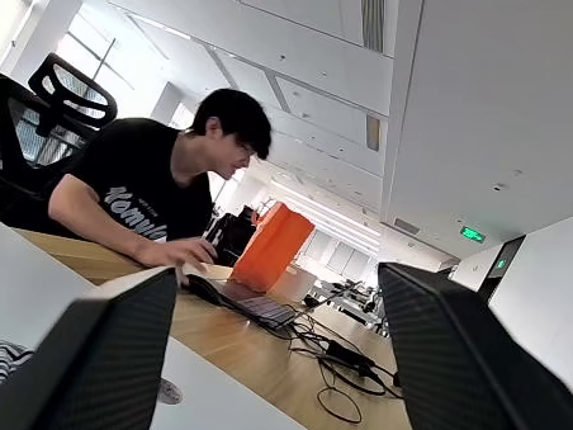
Question: camera to the point at (290, 376) distance pls
Tell me briefly.
Answer: Looks like 0.64 meters.

Question: camera to the point at (283, 246) distance pls
Tell me briefly.
Answer: Looks like 1.16 meters.

Question: camera to the point at (555, 33) distance pls
Tell me briefly.
Answer: Looks like 1.60 meters.

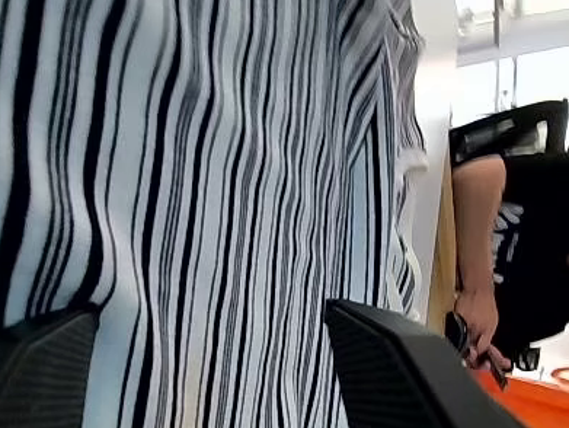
Question: camera to the point at (207, 207) distance pls
Tell me briefly.
Answer: Looks like 0.14 meters.

Question: camera to the point at (312, 254) distance pls
Tell me briefly.
Answer: Looks like 0.21 meters.

Question: camera to the point at (99, 290) distance pls
Tell me briefly.
Answer: Looks like 0.10 meters.

